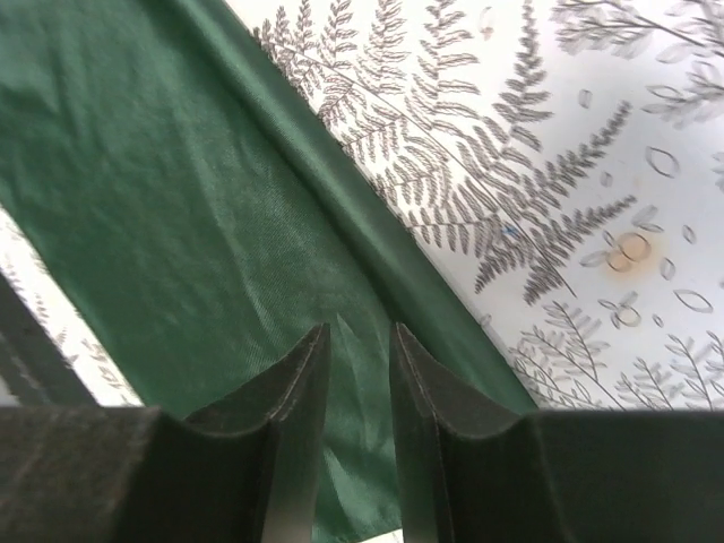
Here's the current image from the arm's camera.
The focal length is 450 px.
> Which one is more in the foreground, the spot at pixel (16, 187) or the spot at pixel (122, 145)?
spot at pixel (122, 145)
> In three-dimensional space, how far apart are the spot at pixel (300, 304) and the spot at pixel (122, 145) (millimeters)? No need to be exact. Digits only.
131
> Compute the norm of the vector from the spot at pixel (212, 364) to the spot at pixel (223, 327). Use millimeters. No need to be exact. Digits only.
30
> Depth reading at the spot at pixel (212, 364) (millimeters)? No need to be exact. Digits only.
261
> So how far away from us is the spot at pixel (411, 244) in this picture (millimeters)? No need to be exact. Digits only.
177
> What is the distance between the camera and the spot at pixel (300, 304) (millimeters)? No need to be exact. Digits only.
214
